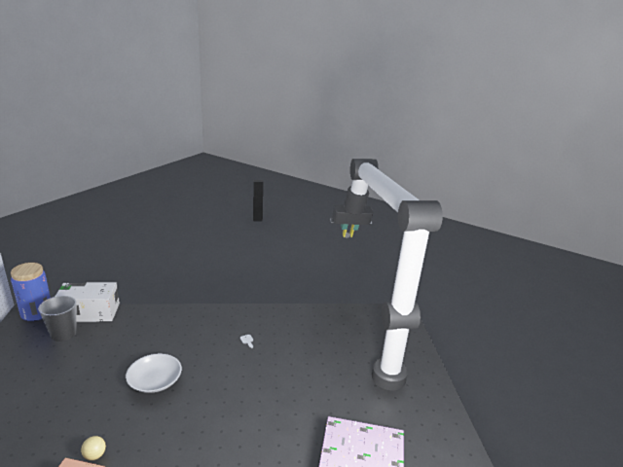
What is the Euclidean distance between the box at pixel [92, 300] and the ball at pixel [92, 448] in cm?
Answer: Approximately 42.9 cm.
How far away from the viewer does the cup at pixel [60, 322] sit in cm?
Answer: Approximately 109.9 cm.
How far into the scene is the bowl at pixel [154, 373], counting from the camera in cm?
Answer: Approximately 105.2 cm.
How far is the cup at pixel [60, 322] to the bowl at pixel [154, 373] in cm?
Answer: Approximately 26.0 cm.
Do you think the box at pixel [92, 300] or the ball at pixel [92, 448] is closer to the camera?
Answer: The ball.
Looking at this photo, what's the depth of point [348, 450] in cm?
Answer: Approximately 83.6 cm.
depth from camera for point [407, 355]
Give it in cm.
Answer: Approximately 116.6 cm.
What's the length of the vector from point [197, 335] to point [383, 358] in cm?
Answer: Approximately 46.6 cm.
